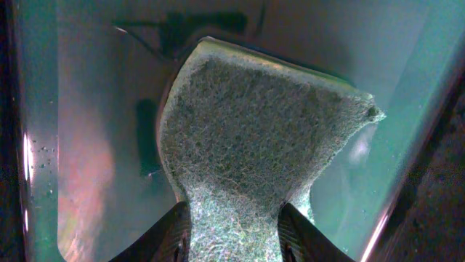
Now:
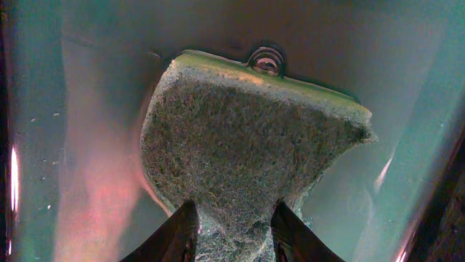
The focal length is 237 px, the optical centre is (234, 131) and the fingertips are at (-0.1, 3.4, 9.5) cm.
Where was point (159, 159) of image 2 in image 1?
[179, 144]
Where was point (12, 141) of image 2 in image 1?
[24, 129]
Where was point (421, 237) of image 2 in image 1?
[396, 212]
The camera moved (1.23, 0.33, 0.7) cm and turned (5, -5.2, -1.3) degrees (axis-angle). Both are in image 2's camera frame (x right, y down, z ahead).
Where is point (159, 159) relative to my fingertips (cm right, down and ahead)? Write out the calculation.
Same point in image 1: (179, 144)
Lens distortion: small
With the camera's turn undone = (179, 144) rotated by (-5, 5.2, 1.3) degrees = (200, 164)
Parallax in x = 200 - 159 = 41 px
Pixels from centre = 200 - 234 = -34 px
Depth = (focal length * move right - pixels from centre * move ahead) / parallax = (237 * 1.23 - (-34) * 0.7) / 41 = (291.51 - (-23.8)) / 41 = 315.31 / 41 = 7.7 cm
Right of the camera = (x - centre x) * depth / focal length = (159 - 234) * 7.7 / 237 = -2.4 cm
Down from the camera = (y - centre y) * depth / focal length = (159 - 131) * 7.7 / 237 = 0.9 cm
Offset = (right, down, depth) - fingertips = (-2.4, 0.9, 7.7) - (-0.1, 3.4, 9.5) = (-2.3, -2.5, -1.8) cm
Between the fingers? no
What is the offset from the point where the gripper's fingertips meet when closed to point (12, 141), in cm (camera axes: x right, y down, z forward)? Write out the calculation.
Same point in image 1: (24, 129)
Lens distortion: small
With the camera's turn undone = (24, 129) rotated by (-5, 5.2, 1.3) degrees = (59, 145)
Parallax in x = 59 - 12 = 47 px
Pixels from centre = 59 - 234 = -175 px
Depth = (focal length * move right - pixels from centre * move ahead) / parallax = (237 * 1.23 - (-175) * 0.7) / 47 = (291.51 - (-122.5)) / 47 = 414.01 / 47 = 8.8 cm
Right of the camera: about -8.4 cm
Down from the camera: about 0.4 cm
Offset = (right, down, depth) - fingertips = (-8.4, 0.4, 8.8) - (-0.1, 3.4, 9.5) = (-8.3, -3.0, -0.7) cm
Between the fingers? no
